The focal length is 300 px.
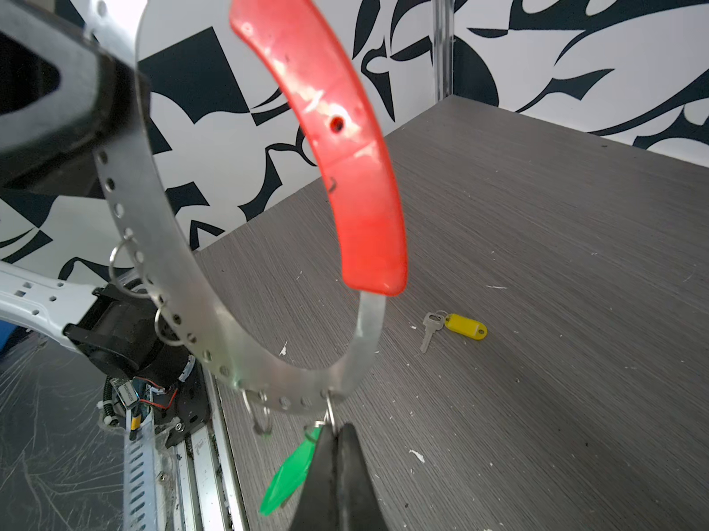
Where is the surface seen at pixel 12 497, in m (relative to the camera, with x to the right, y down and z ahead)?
(-0.445, 0.283, 0.356)

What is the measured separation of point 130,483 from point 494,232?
56.2 cm

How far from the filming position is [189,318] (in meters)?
0.10

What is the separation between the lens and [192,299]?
99 millimetres

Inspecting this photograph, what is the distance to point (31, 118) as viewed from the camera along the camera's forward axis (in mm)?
86

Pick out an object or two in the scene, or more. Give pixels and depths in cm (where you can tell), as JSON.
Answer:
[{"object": "silver key", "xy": [428, 328], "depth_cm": 37.8}, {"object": "counter", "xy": [577, 321], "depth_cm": 34.5}, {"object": "small split ring", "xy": [330, 414]}, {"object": "keyring", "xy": [189, 284]}, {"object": "yellow tag", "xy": [466, 326], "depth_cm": 36.5}, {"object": "green tag", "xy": [291, 474]}]

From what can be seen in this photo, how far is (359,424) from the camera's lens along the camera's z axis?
32.7cm

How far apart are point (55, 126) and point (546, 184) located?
22.32 inches

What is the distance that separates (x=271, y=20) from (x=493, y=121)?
685mm

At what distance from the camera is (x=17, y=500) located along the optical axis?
351 mm

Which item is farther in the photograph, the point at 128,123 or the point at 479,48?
the point at 479,48

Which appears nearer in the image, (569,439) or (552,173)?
(569,439)

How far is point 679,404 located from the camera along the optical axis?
0.923 ft

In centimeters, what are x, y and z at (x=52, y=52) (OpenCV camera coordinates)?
(-8.7, -5.8, 8.1)

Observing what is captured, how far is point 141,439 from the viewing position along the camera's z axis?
1.197 feet

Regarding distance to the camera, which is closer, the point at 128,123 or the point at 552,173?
the point at 128,123

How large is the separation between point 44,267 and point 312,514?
2.479 feet

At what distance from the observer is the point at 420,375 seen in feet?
1.14
